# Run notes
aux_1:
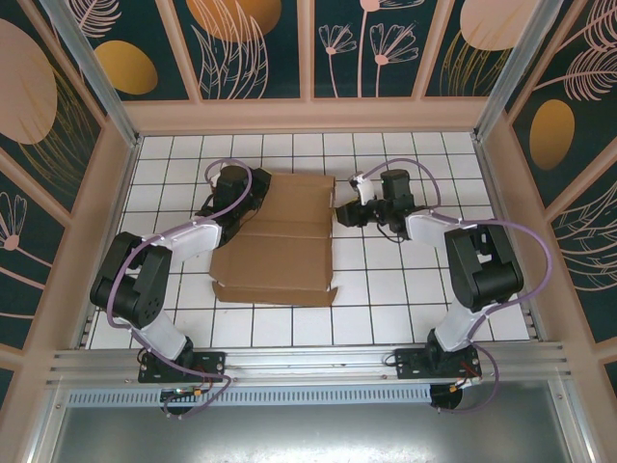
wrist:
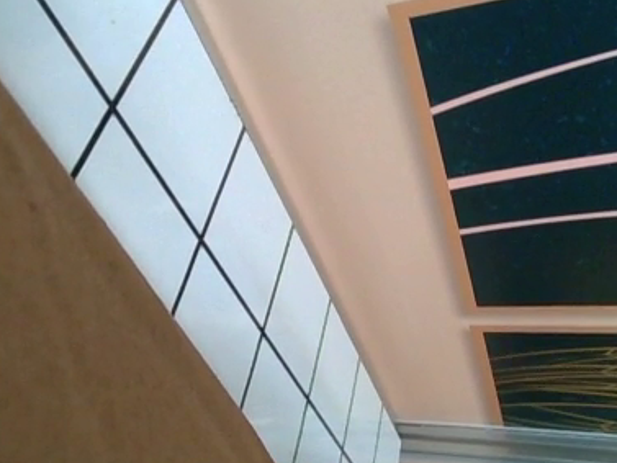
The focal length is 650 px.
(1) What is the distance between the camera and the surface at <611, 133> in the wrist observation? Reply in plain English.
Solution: The surface at <611, 133> in the wrist observation has a depth from the camera of 0.439m.
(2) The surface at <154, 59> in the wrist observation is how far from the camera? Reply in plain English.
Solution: The camera sees the surface at <154, 59> in the wrist observation at a depth of 0.342m.
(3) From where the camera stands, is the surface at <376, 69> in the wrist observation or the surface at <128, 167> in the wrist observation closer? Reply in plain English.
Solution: Comparing the surface at <376, 69> in the wrist observation and the surface at <128, 167> in the wrist observation, the smaller distance from the camera belongs to the surface at <128, 167> in the wrist observation.
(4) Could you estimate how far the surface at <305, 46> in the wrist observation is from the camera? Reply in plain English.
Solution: From the lens, the surface at <305, 46> in the wrist observation is about 0.425m away.
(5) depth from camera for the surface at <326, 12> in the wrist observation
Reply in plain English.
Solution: The range from the camera to the surface at <326, 12> in the wrist observation is 0.405m.
